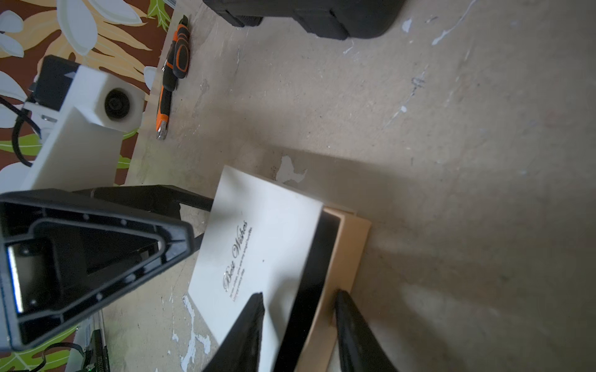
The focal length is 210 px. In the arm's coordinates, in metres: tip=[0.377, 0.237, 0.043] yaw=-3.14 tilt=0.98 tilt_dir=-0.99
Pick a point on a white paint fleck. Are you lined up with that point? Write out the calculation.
White paint fleck: at (286, 174)
Spot straight below the gripper: (298, 304)
Error right in the image ~ -0.035 m
Error up in the image ~ 0.075 m
Image right, in the arm's axes = (cos(yaw), sin(yaw)) = (cos(-3.14), sin(-3.14)) = (-1.000, -0.002)
Image up, in the arm's axes = (-sin(yaw), cos(yaw)) = (0.002, -1.000)
Move = error right * image right + error up * image up = -0.035 * (-1.000, -0.002) + 0.075 * (0.002, -1.000) = (0.035, -0.075) m
Goal = tip + move = (0.377, 0.237) + (0.035, -0.075) = (0.412, 0.162) m
Distance to move = sqrt(0.035**2 + (-0.075)**2) = 0.083 m
Lined up (within 0.02 m)? 0.083 >= 0.02, so no
